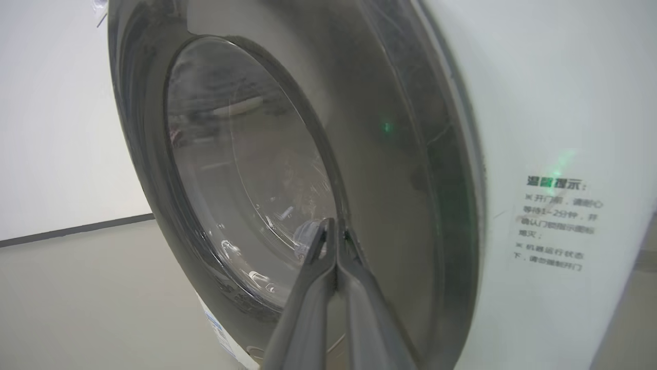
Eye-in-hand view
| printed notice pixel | (557,223) |
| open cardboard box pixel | open cardboard box not visible |
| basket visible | 0 |
